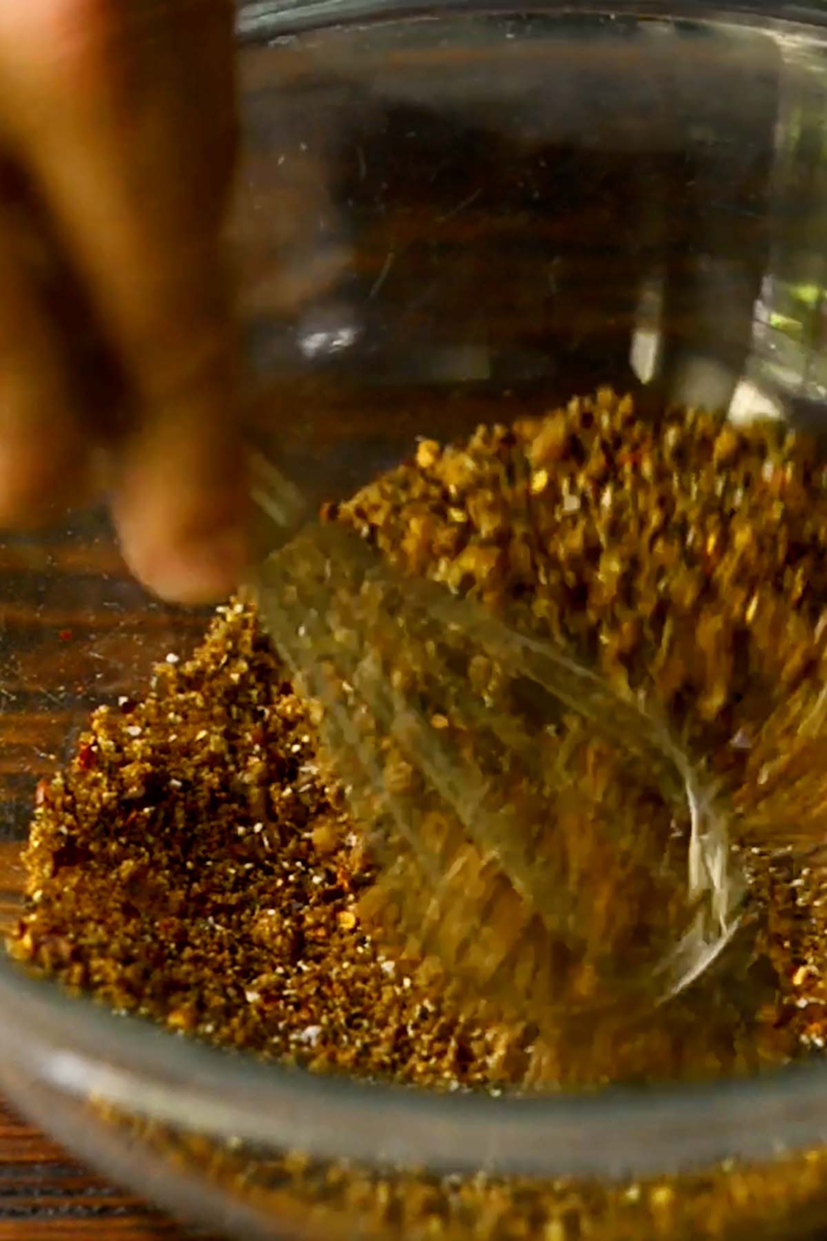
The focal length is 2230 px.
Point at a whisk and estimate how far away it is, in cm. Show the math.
Position in the image: (495, 783)
Edges: (257, 456), (683, 986)
Span in the image = sqrt((683 - 257)**2 + (986 - 456)**2) = 680 px
Real span ~ 9.5 cm
Depth = focal length * real span / span in the image = 2230 * 9.5 / 680 = 31.2 cm
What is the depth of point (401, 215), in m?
0.36
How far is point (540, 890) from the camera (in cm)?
29.7
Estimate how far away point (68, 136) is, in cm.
24.1
